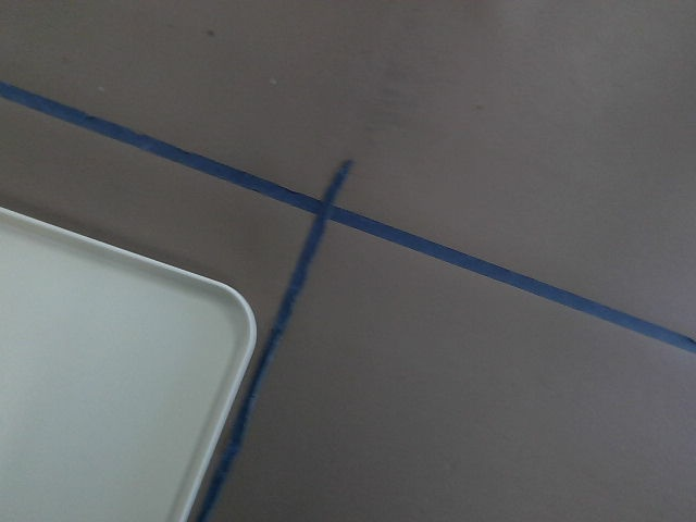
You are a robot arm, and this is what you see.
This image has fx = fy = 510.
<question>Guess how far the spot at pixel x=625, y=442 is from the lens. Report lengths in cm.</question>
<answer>approx. 36 centimeters</answer>
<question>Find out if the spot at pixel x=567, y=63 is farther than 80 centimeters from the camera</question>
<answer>nope</answer>
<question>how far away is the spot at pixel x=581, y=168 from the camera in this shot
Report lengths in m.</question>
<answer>approx. 0.38 meters</answer>
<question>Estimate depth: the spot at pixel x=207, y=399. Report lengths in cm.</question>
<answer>approx. 32 centimeters</answer>
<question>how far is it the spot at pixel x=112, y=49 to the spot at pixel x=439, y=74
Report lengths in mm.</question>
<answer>approx. 225 millimeters</answer>
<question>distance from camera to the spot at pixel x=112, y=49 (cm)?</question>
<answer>approx. 34 centimeters</answer>
